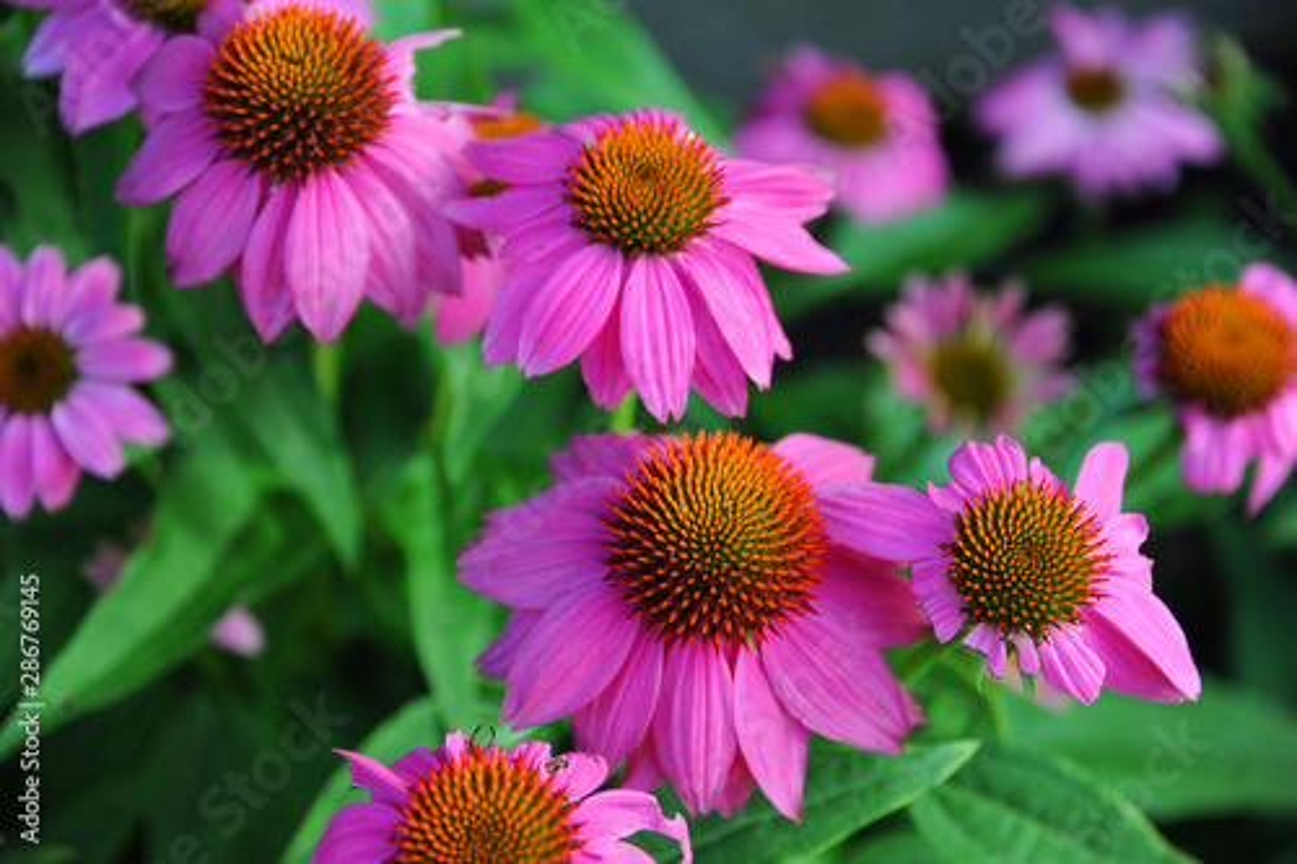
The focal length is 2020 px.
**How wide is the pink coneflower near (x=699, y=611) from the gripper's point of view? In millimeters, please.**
Around 78 millimeters across.

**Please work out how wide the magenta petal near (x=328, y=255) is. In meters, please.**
Just about 0.015 meters.

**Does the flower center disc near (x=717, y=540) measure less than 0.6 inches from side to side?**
No.

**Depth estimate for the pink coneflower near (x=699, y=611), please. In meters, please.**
Roughly 0.329 meters from the viewpoint.

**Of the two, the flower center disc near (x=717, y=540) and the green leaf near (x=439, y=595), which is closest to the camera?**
Looks like the flower center disc.

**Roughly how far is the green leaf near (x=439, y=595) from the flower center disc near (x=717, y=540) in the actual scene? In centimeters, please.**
The distance is about 12.3 centimeters.

